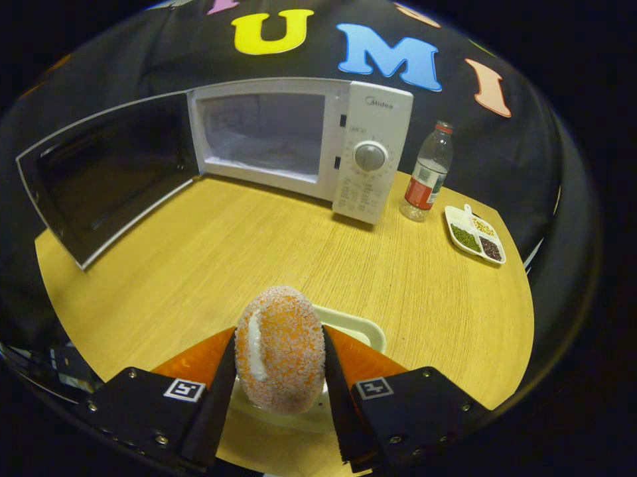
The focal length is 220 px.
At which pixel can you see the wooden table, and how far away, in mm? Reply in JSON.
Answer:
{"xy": [251, 252], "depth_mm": 275}

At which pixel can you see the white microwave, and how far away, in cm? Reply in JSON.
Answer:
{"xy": [363, 132], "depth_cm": 23.6}

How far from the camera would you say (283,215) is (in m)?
0.344

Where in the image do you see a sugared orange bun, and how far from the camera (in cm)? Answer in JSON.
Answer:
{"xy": [281, 348], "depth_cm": 9.9}

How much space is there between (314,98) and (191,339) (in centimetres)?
40.1

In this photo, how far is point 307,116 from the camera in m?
0.316

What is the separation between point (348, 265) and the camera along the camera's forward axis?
0.282 meters

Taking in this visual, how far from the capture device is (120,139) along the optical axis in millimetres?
186

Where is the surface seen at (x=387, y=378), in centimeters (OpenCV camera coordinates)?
(3.3, 6.6, 6.9)

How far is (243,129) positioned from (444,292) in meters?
0.478

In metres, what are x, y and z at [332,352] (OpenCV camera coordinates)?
(0.011, 0.072, 0.105)

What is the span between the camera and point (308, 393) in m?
0.090

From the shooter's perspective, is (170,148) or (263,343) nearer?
(263,343)

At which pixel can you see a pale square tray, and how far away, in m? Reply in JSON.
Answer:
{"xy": [363, 330], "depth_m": 0.205}

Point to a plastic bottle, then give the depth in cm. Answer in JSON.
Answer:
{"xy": [426, 172], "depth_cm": 31.9}

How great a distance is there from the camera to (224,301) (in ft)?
0.699

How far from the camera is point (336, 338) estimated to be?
0.397 feet

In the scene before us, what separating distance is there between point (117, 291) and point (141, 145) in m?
0.277

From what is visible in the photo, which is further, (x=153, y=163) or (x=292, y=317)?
(x=153, y=163)

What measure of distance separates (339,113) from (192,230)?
0.971 feet

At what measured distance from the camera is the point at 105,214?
210mm

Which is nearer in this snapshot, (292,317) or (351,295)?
(292,317)
